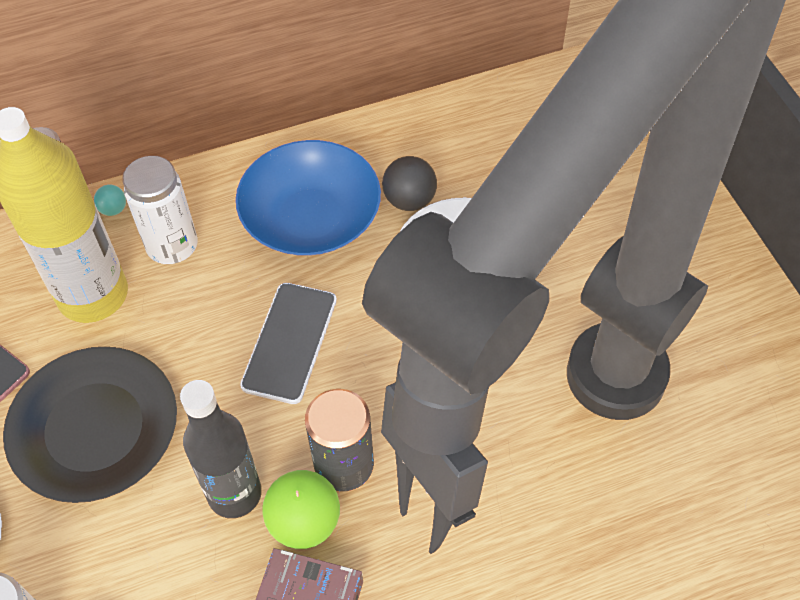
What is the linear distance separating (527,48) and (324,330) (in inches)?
29.08

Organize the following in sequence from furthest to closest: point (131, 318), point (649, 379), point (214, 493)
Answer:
point (131, 318) > point (649, 379) > point (214, 493)

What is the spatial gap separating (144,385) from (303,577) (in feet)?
1.000

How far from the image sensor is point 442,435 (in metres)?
0.763

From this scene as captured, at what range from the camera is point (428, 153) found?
139.8 centimetres

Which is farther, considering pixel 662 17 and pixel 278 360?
pixel 278 360

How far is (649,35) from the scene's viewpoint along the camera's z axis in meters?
0.640

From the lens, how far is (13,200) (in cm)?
106.7

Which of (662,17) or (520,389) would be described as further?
(520,389)

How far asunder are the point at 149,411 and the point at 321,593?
0.300 metres

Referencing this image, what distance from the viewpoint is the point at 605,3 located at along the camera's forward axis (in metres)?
2.673

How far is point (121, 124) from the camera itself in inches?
61.40

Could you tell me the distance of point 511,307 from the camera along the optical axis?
26.07 inches

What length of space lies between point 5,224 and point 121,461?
0.384 meters

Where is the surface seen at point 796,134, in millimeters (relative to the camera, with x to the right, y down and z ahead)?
(443, -185, 1176)

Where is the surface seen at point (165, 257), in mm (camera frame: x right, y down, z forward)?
(-287, -52, 1288)

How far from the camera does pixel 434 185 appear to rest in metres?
1.311
